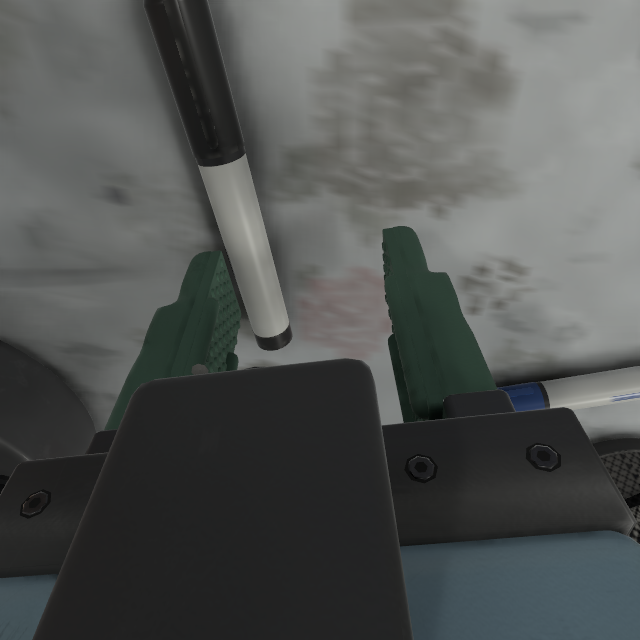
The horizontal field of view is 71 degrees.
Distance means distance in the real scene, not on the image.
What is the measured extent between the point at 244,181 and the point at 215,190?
0.011 meters

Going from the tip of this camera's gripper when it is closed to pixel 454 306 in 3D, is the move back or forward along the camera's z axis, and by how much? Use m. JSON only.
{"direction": "back", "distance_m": 0.047}

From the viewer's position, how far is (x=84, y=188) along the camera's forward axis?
17.3 cm

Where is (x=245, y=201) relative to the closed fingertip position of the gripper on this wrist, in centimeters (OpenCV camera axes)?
(-2.2, -2.6, 0.3)

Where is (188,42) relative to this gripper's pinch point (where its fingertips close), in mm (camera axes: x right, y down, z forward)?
(-32, -61, -32)

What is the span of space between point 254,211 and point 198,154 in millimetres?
27

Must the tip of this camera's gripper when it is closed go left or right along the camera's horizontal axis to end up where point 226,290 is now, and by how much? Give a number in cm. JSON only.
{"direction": "left", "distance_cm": 2.7}

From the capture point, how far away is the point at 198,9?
12.5cm

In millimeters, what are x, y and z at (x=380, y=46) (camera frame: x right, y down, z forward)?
(20, -88, 145)

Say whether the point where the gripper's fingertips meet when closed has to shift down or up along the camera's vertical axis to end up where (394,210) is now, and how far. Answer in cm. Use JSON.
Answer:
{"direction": "up", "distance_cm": 2.8}

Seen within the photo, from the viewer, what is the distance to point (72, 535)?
6.7cm

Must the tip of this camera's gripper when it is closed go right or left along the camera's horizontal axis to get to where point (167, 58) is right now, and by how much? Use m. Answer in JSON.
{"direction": "left", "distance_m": 0.040}

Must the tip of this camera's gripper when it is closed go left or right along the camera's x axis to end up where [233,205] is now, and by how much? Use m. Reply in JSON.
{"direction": "left", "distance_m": 0.026}

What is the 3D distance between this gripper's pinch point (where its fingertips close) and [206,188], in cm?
4.7

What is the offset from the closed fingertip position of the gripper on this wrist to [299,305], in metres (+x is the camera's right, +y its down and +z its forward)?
(-0.005, 0.009, 0.055)

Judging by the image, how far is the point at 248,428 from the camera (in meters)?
0.050

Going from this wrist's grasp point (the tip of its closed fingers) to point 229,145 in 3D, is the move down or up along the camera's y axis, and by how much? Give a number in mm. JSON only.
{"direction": "up", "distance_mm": 41}

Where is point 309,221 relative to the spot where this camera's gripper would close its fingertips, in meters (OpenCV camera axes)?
(0.000, -0.024, 0.027)

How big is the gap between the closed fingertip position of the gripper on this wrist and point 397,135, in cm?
6.1

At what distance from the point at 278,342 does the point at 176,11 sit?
0.125 meters
